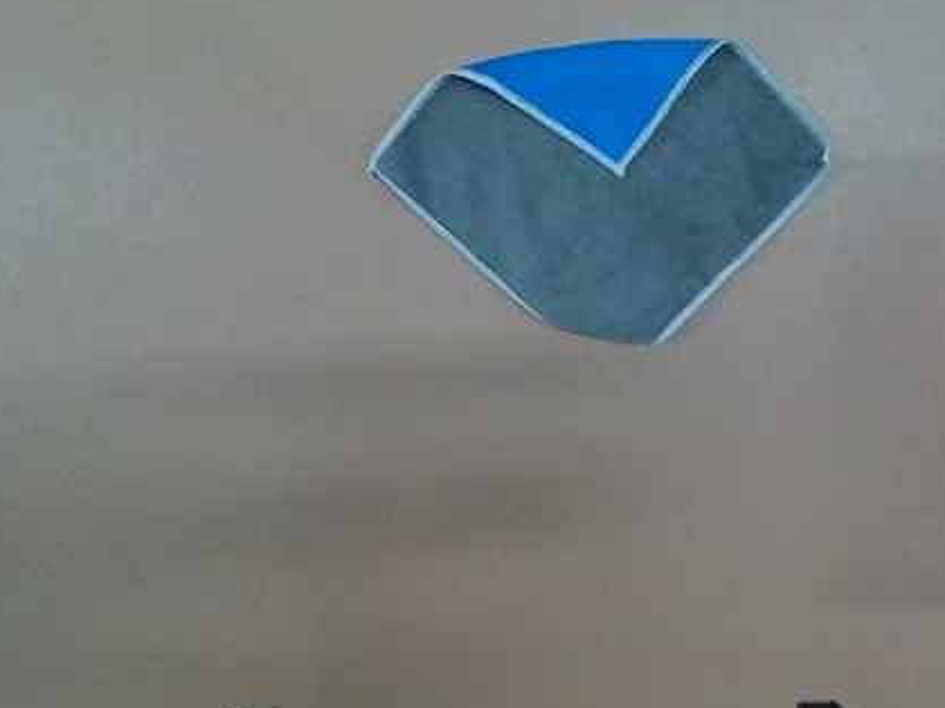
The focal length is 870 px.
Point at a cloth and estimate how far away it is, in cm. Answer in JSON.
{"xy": [608, 178], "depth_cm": 61.1}
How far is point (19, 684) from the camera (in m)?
0.71
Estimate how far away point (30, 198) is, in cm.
63.1
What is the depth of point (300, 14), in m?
0.60
